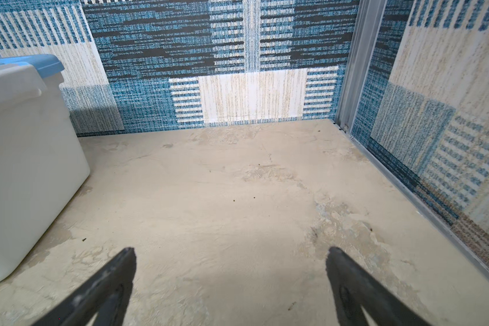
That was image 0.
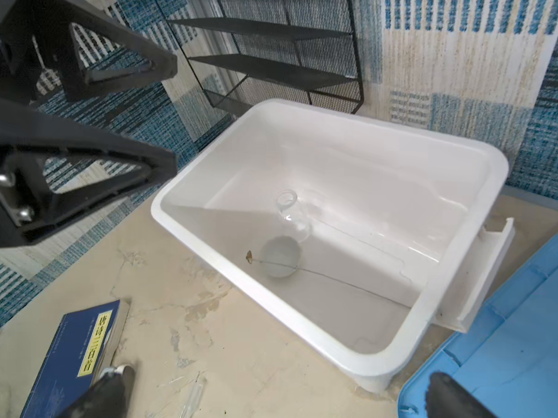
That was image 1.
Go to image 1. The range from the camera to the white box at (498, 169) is 271 millimeters.
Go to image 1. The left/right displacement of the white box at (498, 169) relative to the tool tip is 197 millimeters to the right.
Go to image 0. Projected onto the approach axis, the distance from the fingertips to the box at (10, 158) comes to 131 millimeters.
